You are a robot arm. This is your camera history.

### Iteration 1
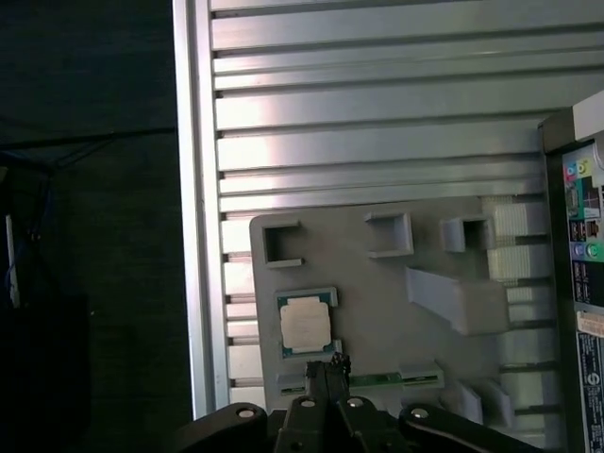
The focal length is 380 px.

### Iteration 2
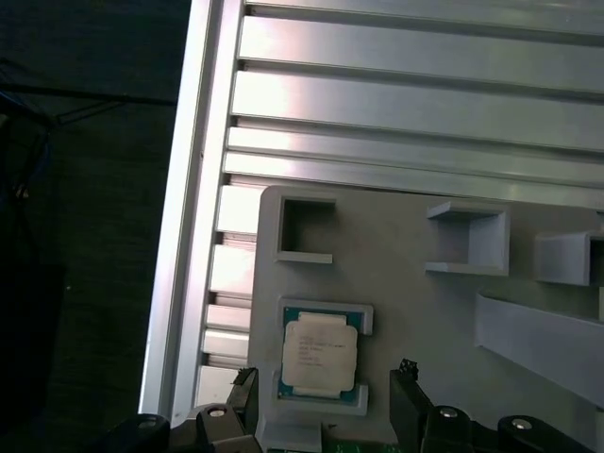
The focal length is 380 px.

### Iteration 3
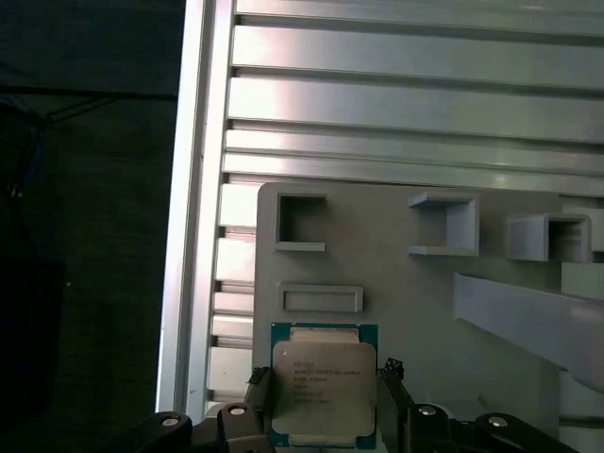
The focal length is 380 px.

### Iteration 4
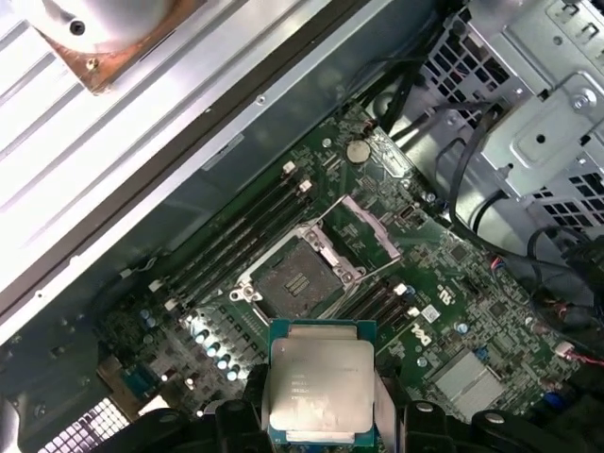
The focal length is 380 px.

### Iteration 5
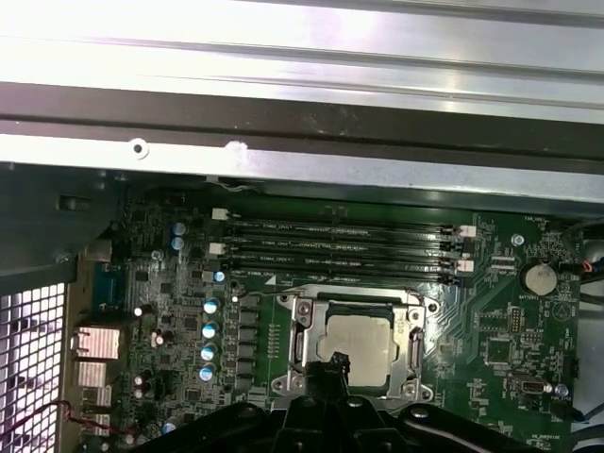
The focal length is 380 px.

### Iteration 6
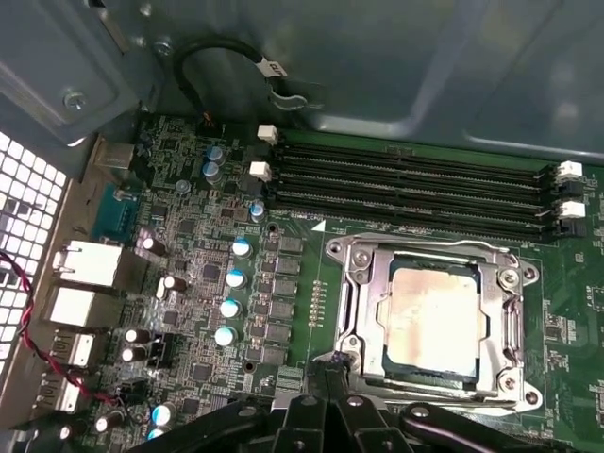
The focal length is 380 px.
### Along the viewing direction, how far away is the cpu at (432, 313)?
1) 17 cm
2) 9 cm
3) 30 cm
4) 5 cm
1

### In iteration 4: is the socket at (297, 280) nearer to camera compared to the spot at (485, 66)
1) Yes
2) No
2

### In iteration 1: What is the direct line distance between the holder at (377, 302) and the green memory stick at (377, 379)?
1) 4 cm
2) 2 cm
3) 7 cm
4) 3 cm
3

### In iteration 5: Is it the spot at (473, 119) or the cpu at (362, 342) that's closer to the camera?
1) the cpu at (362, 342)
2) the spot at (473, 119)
2

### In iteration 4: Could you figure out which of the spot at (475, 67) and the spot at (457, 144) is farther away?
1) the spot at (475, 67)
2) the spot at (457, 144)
2

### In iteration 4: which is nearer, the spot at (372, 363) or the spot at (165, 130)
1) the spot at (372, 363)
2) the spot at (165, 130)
1

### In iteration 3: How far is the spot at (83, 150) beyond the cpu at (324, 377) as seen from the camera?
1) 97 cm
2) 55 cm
1

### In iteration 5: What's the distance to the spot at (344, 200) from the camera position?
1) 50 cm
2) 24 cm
2

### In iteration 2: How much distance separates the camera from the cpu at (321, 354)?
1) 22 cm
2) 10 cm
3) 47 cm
1

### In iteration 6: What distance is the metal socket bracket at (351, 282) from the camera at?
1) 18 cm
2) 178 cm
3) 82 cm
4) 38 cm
1

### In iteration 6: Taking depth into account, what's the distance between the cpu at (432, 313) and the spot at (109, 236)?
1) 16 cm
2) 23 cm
1

